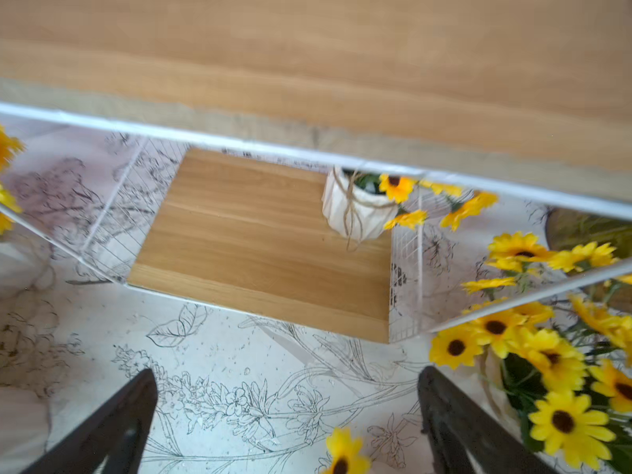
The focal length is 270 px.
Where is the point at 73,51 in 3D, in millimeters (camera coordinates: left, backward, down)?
(78, -76, -55)

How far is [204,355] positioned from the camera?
0.882ft

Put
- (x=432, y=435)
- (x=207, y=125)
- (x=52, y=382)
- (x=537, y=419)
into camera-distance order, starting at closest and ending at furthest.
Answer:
(x=207, y=125), (x=432, y=435), (x=537, y=419), (x=52, y=382)

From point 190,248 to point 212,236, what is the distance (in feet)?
0.093

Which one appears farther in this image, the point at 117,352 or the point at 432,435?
the point at 117,352

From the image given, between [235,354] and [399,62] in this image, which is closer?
[399,62]

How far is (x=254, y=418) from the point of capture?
254mm

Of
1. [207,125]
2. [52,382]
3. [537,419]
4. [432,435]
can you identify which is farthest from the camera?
[52,382]

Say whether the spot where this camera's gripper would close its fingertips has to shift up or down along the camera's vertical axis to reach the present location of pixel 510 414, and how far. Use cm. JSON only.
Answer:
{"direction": "down", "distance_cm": 7.1}

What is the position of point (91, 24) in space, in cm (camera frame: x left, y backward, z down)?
(7.7, -8.1, -6.8)

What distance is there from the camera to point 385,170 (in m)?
0.075

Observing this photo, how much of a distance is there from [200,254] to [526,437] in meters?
0.313

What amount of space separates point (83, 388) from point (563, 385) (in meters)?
0.385

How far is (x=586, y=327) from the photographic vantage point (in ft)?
0.669

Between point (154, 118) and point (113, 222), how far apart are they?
0.324 m

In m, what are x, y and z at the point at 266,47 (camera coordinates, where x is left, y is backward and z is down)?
(0.016, -0.083, -0.057)

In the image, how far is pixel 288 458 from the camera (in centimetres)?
24.6

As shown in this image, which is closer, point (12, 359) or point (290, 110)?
point (290, 110)

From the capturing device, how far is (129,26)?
0.272 feet

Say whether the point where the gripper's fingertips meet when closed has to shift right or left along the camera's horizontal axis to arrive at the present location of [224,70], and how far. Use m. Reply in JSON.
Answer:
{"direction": "left", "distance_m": 0.018}

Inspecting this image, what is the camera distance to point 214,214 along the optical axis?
324 millimetres

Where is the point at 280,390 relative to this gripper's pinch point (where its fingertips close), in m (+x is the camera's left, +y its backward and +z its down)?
(0.027, -0.172, 0.094)

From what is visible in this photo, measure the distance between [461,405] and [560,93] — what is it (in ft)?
0.288

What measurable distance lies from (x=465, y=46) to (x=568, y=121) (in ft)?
0.119

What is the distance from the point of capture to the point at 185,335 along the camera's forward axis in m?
0.274

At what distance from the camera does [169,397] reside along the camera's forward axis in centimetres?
25.0

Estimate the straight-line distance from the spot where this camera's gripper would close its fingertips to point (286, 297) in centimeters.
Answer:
20.1
